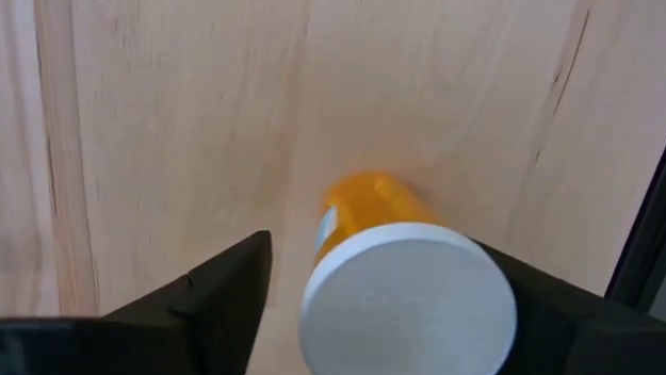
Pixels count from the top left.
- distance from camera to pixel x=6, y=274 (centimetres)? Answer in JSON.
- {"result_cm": 14}
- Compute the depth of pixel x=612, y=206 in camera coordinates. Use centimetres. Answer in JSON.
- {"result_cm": 14}
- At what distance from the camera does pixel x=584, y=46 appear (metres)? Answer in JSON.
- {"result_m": 0.12}
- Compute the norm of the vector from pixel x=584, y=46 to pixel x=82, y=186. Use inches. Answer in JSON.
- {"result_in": 7}
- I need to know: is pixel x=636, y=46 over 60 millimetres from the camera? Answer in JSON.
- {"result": true}
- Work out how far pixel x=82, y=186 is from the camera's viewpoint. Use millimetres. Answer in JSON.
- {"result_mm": 129}
